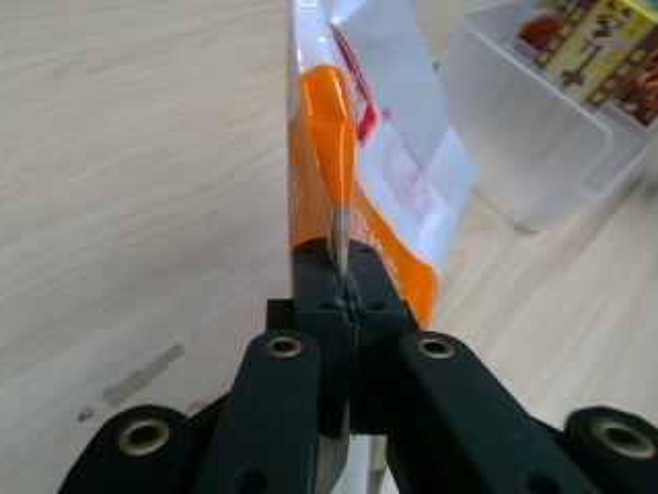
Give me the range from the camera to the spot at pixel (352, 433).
84 mm.

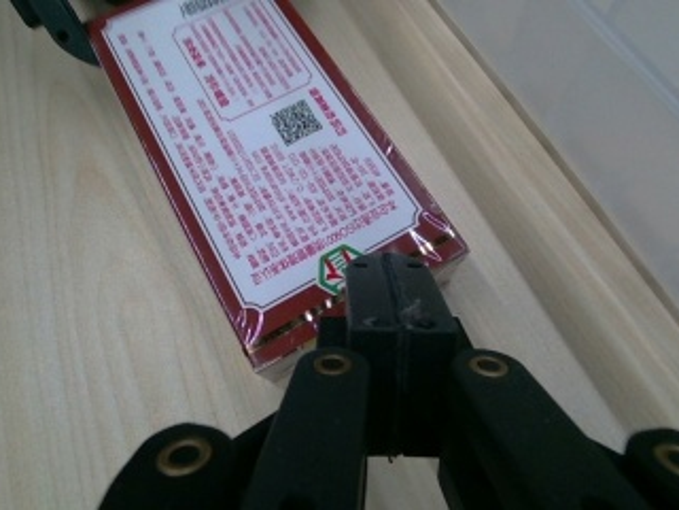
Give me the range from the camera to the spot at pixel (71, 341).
132 mm.

